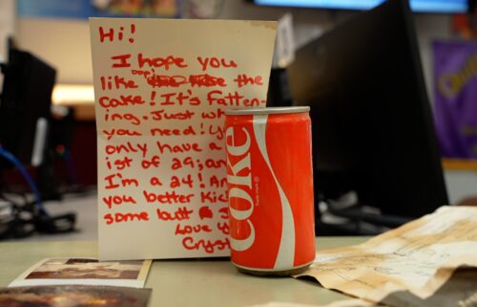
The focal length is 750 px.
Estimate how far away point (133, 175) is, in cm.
60.8
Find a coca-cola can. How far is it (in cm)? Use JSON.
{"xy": [269, 190], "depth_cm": 53.9}
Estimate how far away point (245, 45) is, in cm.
60.0
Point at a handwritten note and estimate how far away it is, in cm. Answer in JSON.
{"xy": [170, 129], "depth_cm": 61.0}
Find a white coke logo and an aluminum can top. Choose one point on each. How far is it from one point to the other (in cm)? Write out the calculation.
White coke logo: pixel (239, 186), depth ≈ 55.0 cm
Aluminum can top: pixel (268, 110), depth ≈ 53.4 cm
Gap in the image plane ≈ 5.9 cm
Depth gap = 55.0 - 53.4 = 1.6 cm
Distance = √(gap in the image plane² + depth gap²) = √(5.9² + 1.6²) = 6.1 cm
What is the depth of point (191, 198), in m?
0.614
